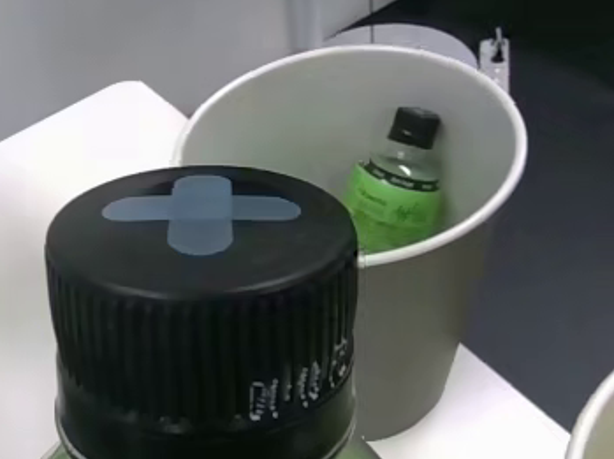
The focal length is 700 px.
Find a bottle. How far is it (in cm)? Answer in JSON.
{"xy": [400, 194], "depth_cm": 46.7}
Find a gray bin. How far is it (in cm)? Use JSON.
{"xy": [409, 326], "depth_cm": 41.3}
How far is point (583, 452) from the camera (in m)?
0.268
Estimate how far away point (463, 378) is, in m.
0.563
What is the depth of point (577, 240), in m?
1.558
